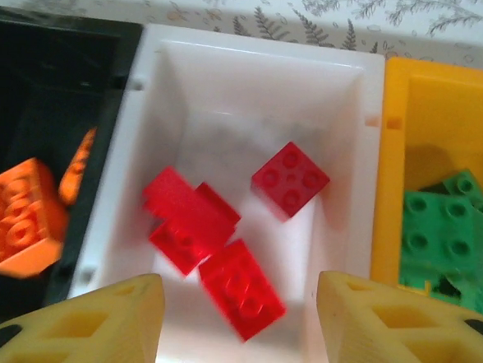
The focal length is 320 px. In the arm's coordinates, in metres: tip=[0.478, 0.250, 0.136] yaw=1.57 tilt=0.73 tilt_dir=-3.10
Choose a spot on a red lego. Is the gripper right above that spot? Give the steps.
Red lego: at (235, 281)
Spot straight below the gripper: (245, 275)
Offset right in the picture ≈ -0.006 m
Offset up in the picture ≈ -0.003 m
Picture right, in the arm's axes = (cos(yaw), sin(yaw)) = (cos(1.57), sin(1.57)) = (0.001, 1.000)
Picture up, in the arm's axes = (-sin(yaw), cos(yaw)) = (-1.000, 0.001)
Move = offset right × picture right + offset up × picture up = -0.006 × (0.001, 1.000) + (-0.003) × (-1.000, 0.001) = (0.003, -0.006) m
Target = tip + move = (0.478, 0.250) + (0.003, -0.006) = (0.481, 0.244) m
Length of the move = √(0.003² + (-0.006)²) = 0.007 m
Lined up (within 0.02 m)? 0.007 < 0.02, so yes
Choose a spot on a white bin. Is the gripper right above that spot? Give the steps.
White bin: at (214, 101)
Spot straight below the gripper: (245, 275)
Offset right in the picture ≈ -0.018 m
Offset up in the picture ≈ 0.109 m
Picture right, in the arm's axes = (cos(yaw), sin(yaw)) = (cos(1.57), sin(1.57)) = (0.001, 1.000)
Picture up, in the arm's axes = (-sin(yaw), cos(yaw)) = (-1.000, 0.001)
Move = offset right × picture right + offset up × picture up = -0.018 × (0.001, 1.000) + 0.109 × (-1.000, 0.001) = (-0.109, -0.018) m
Target = tip + move = (0.478, 0.250) + (-0.109, -0.018) = (0.369, 0.232) m
Length of the move = √((-0.109)² + (-0.018)²) = 0.110 m
Lined up (within 0.02 m)? 0.110 ≥ 0.02, so no
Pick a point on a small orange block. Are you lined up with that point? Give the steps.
Small orange block: at (26, 215)
Spot straight below the gripper: (245, 275)
Offset right in the picture ≈ -0.131 m
Offset up in the picture ≈ 0.036 m
Picture right, in the arm's axes = (cos(yaw), sin(yaw)) = (cos(1.57), sin(1.57)) = (0.001, 1.000)
Picture up, in the arm's axes = (-sin(yaw), cos(yaw)) = (-1.000, 0.001)
Move = offset right × picture right + offset up × picture up = -0.131 × (0.001, 1.000) + 0.036 × (-1.000, 0.001) = (-0.036, -0.131) m
Target = tip + move = (0.478, 0.250) + (-0.036, -0.131) = (0.442, 0.119) m
Length of the move = √((-0.036)² + (-0.131)²) = 0.136 m
Lined up (within 0.02 m)? 0.136 ≥ 0.02, so no
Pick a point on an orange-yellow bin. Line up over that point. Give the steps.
Orange-yellow bin: at (439, 118)
Spot straight below the gripper: (245, 275)
Offset right in the picture ≈ 0.111 m
Offset up in the picture ≈ 0.082 m
Picture right, in the arm's axes = (cos(yaw), sin(yaw)) = (cos(1.57), sin(1.57)) = (0.001, 1.000)
Picture up, in the arm's axes = (-sin(yaw), cos(yaw)) = (-1.000, 0.001)
Move = offset right × picture right + offset up × picture up = 0.111 × (0.001, 1.000) + 0.082 × (-1.000, 0.001) = (-0.082, 0.111) m
Target = tip + move = (0.478, 0.250) + (-0.082, 0.111) = (0.396, 0.361) m
Length of the move = √((-0.082)² + 0.111²) = 0.138 m
Already lined up (within 0.02 m)? 0.138 ≥ 0.02, so no
